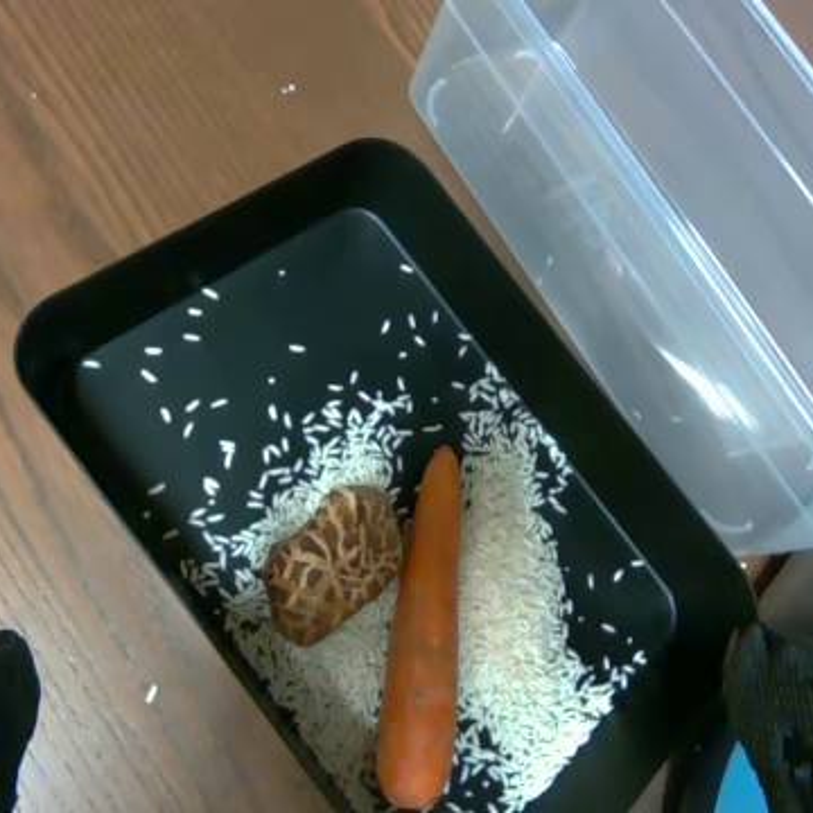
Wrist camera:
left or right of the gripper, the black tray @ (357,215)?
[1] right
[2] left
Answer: 2
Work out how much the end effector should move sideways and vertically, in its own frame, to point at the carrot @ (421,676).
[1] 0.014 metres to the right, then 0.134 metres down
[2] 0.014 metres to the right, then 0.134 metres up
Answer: 1
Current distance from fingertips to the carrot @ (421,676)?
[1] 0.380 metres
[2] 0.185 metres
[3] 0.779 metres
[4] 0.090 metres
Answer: 2
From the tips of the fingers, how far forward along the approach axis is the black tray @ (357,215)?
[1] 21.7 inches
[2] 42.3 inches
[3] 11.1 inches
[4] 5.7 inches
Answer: 3
